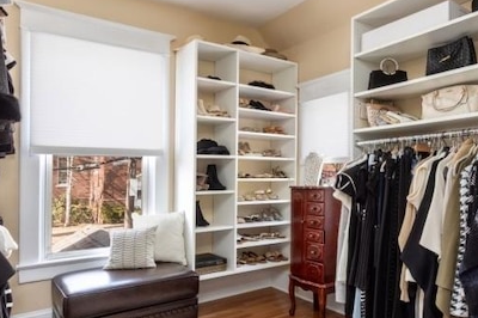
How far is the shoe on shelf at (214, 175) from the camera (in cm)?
346.5
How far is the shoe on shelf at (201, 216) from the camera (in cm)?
334.4
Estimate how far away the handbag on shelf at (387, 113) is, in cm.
261.3
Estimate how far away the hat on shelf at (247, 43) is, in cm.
349.4
